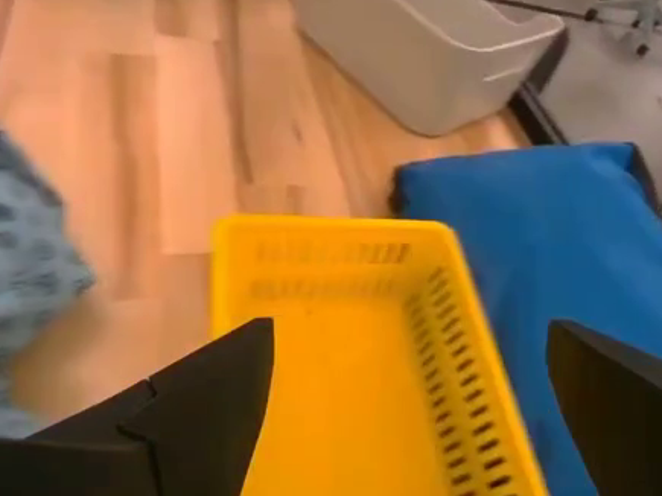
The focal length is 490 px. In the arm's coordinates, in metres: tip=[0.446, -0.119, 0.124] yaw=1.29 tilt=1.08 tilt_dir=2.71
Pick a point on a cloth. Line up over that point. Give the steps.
Cloth: pixel (576, 256)
Going straight down, the gripper lands at: (313, 490)
Gap right in the image ≈ 0.110 m
Gap up in the image ≈ 0.099 m
Image right, in the arm's axes = (cos(yaw), sin(yaw)) = (cos(1.29), sin(1.29)) = (0.277, 0.961)
Image up, in the arm's axes = (-sin(yaw), cos(yaw)) = (-0.961, 0.277)
Move = gap right × image right + gap up × image up = 0.110 × (0.277, 0.961) + 0.099 × (-0.961, 0.277) = (-0.065, 0.133) m
New position = tip + move = (0.446, -0.119) + (-0.065, 0.133) = (0.381, 0.014) m
Length of the move = √((-0.065)² + 0.133²) = 0.148 m
Already lined up (within 0.02 m)? 0.148 ≥ 0.02, so no
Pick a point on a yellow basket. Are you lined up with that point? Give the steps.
Yellow basket: pixel (393, 445)
Going straight down, the gripper lands at: (313, 490)
Gap right in the image ≈ 0.035 m
Gap up in the image ≈ 0.023 m
Image right, in the arm's axes = (cos(yaw), sin(yaw)) = (cos(1.29), sin(1.29)) = (0.277, 0.961)
Image up, in the arm's axes = (-sin(yaw), cos(yaw)) = (-0.961, 0.277)
Move = gap right × image right + gap up × image up = 0.035 × (0.277, 0.961) + 0.023 × (-0.961, 0.277) = (-0.012, 0.040) m
New position = tip + move = (0.446, -0.119) + (-0.012, 0.040) = (0.434, -0.079) m
Length of the move = √((-0.012)² + 0.040²) = 0.042 m
Lined up (within 0.02 m)? 0.042 ≥ 0.02, so no
